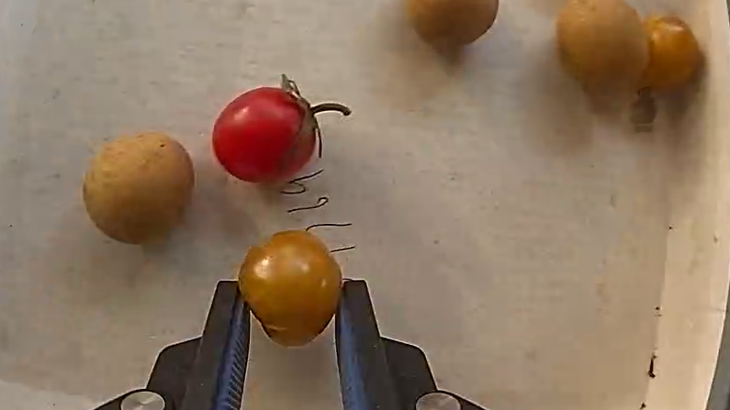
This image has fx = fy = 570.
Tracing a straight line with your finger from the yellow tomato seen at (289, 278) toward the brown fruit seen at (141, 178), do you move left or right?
left

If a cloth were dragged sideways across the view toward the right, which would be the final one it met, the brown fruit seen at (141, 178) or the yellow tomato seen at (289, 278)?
the yellow tomato

